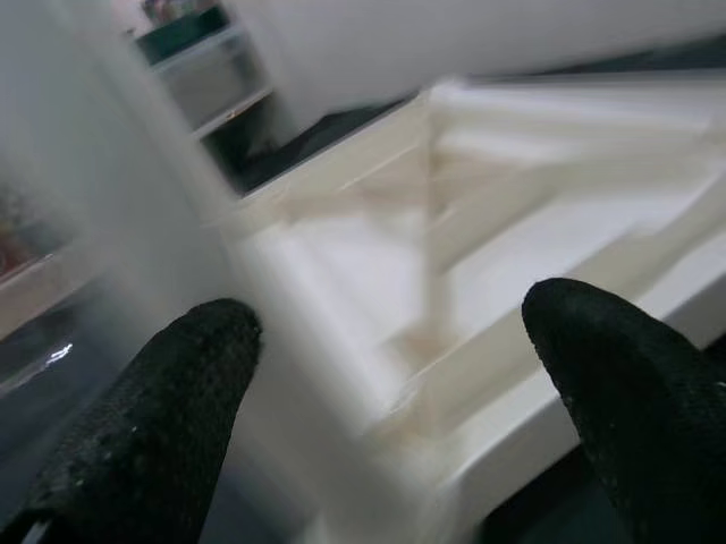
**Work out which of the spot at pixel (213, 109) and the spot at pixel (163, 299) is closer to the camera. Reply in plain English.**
Pretty sure it's the spot at pixel (163, 299).

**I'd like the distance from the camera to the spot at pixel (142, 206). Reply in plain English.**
I'd estimate 9.1cm.

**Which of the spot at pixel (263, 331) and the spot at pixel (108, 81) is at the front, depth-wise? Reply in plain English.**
The closer one is the spot at pixel (108, 81).

